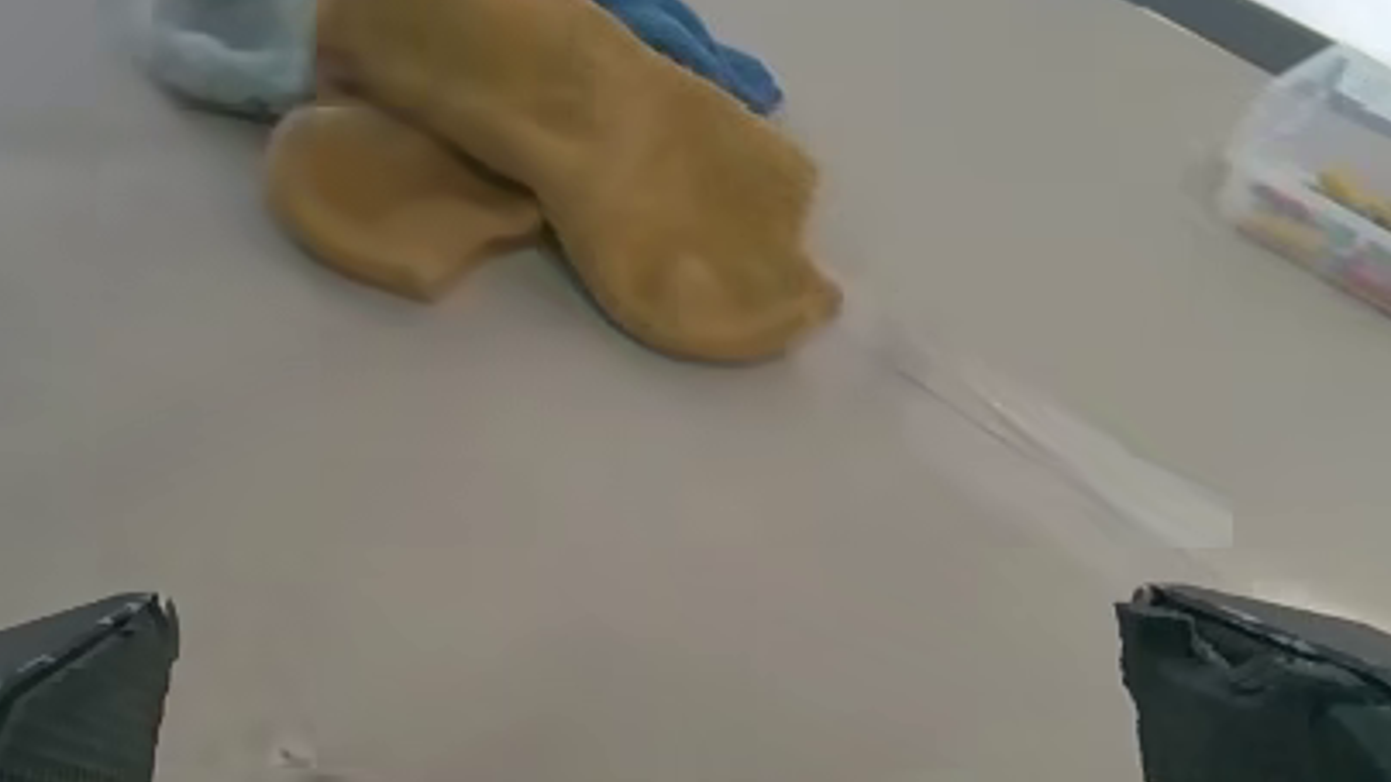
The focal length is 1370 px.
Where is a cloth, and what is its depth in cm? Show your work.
Pixel: (494, 115)
Edges: (319, 43), (815, 187)
Size in the image = √((815 − 319)² + (187 − 43)²) = 516 px
True size ≈ 14.3 cm
Distance = focal length × true size ÷ size in the image = 1370 × 14.3 ÷ 516 = 38.0 cm
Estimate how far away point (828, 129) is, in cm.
46.7
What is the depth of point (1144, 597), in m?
0.10
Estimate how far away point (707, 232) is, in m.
0.37
